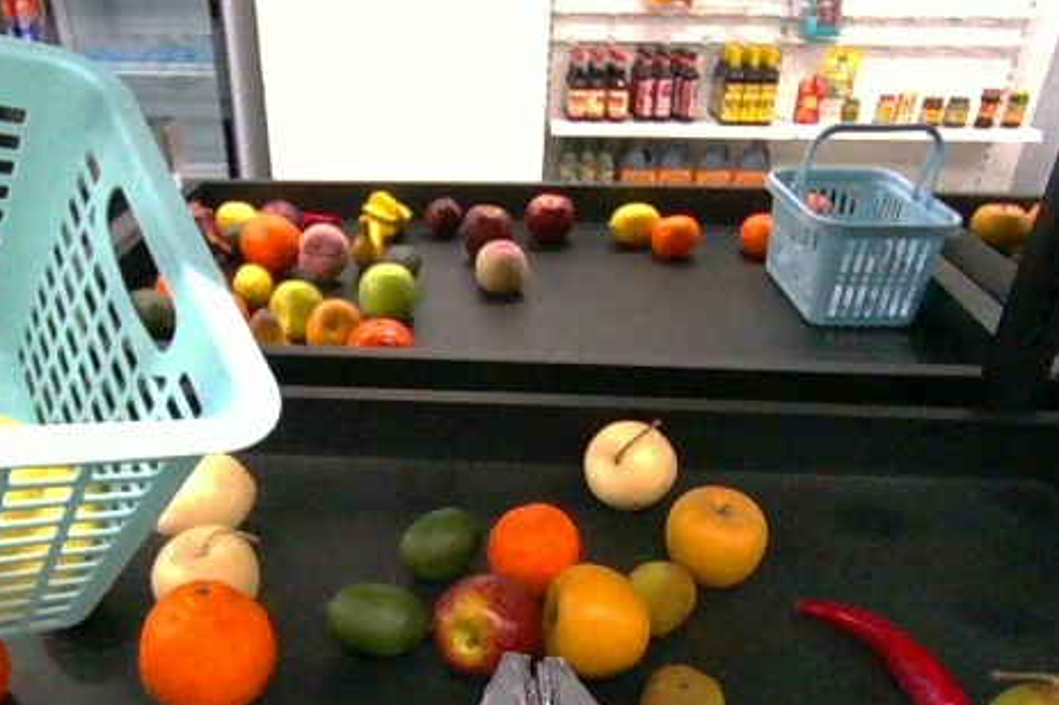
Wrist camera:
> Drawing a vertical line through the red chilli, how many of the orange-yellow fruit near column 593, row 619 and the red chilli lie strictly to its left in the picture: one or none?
One
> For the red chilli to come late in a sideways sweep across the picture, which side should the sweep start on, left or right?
Left
